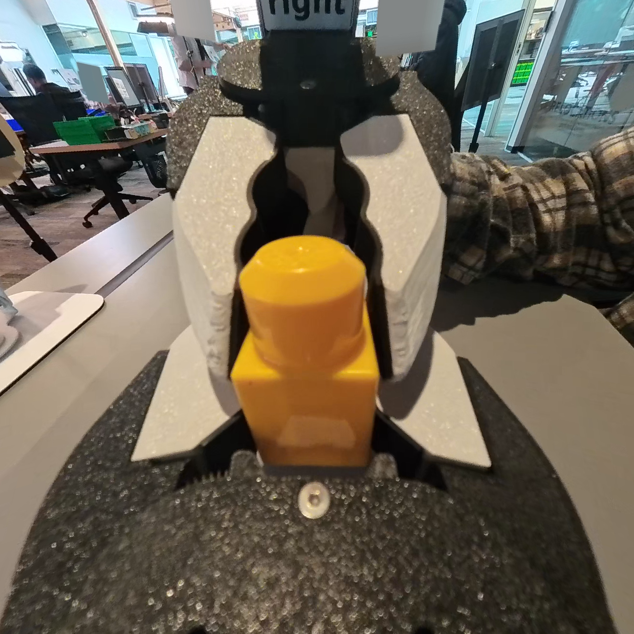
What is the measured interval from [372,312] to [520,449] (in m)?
0.047

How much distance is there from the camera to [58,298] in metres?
0.360

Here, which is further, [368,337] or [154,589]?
[368,337]

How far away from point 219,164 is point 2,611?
0.255 m

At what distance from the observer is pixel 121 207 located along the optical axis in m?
2.141

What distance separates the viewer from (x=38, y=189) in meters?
3.339

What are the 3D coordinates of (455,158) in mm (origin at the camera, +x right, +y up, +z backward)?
(117, 134, -224)

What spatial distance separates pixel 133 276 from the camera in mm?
394

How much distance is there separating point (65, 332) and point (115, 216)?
3.285 meters

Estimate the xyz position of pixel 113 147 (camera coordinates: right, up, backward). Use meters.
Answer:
(-1.322, 1.099, -1.724)

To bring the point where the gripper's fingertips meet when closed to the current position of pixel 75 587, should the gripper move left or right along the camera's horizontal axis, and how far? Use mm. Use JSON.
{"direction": "left", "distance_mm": 36}

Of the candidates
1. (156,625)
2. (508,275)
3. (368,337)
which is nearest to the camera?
(156,625)

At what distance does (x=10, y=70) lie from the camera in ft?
10.911

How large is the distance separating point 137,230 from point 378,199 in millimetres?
599

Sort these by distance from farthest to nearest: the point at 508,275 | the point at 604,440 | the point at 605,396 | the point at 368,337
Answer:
1. the point at 508,275
2. the point at 605,396
3. the point at 604,440
4. the point at 368,337

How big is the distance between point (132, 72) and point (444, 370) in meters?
4.076

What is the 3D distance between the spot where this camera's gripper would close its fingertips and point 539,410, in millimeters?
194

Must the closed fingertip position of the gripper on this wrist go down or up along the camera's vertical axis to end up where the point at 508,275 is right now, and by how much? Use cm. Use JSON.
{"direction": "up", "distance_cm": 3.6}

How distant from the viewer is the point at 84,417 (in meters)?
0.226

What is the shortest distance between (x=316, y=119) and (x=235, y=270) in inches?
3.13

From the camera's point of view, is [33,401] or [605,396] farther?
[33,401]

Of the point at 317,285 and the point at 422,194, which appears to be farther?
the point at 422,194

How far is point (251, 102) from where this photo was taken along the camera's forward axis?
101 mm

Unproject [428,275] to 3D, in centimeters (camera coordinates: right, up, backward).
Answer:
(3.0, 1.1, -7.1)

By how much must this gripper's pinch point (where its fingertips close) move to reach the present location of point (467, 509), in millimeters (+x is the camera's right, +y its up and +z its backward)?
(29, -45, 94)

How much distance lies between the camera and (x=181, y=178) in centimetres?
8.1

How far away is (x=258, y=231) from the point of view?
0.077 metres
